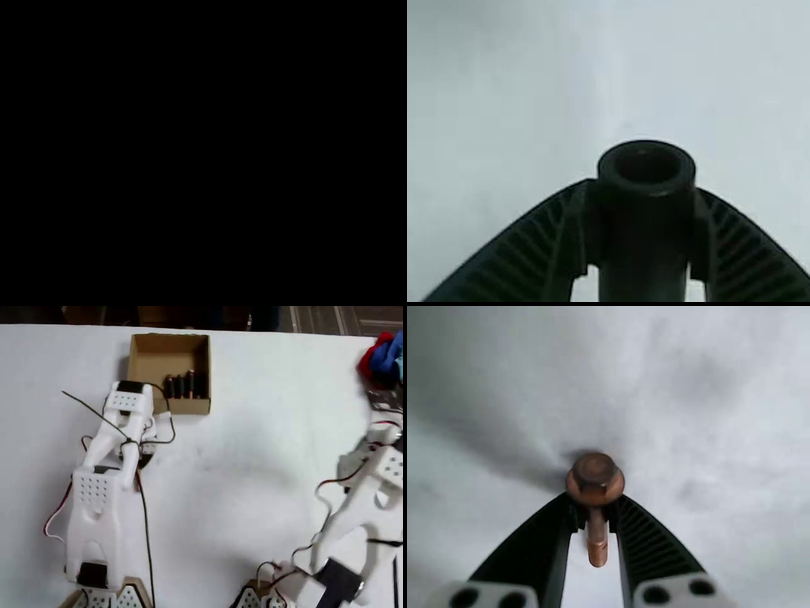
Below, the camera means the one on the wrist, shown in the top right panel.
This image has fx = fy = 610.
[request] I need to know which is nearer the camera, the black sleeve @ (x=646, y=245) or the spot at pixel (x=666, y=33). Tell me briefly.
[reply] Should be the black sleeve @ (x=646, y=245).
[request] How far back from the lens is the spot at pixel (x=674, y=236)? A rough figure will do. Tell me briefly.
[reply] Maybe 13 centimeters.
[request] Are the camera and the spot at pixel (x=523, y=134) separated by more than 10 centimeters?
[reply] yes
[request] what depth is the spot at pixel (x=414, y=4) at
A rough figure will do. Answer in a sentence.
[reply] It's 22 centimeters away.
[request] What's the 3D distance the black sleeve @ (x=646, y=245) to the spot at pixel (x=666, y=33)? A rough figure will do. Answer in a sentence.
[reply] That's roughly 11 centimeters.
